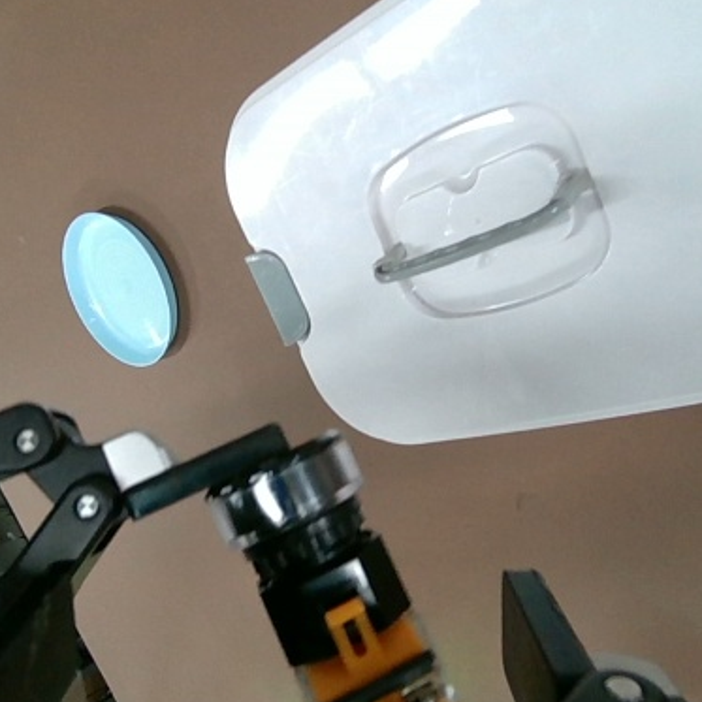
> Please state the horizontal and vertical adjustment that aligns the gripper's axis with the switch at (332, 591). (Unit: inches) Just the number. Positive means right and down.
+0.4, +0.1
